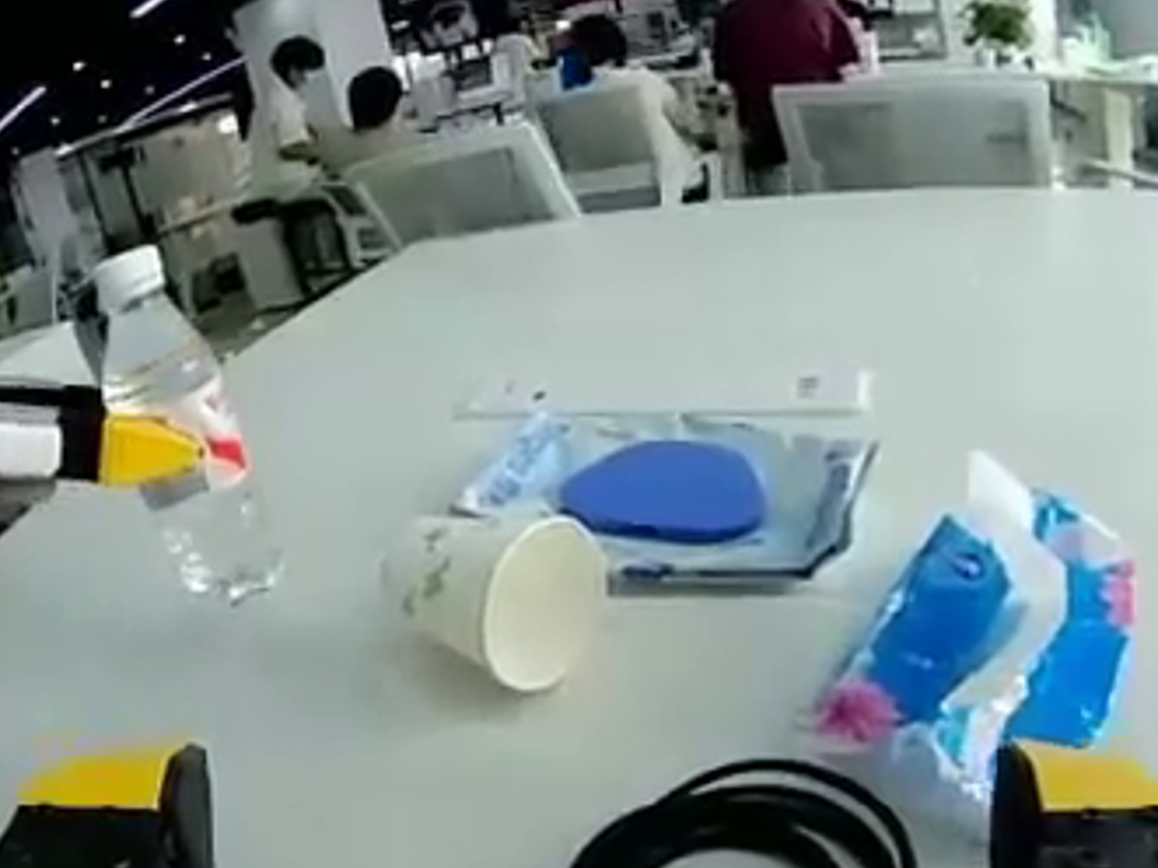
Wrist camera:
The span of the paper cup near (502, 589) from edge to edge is 9 cm.
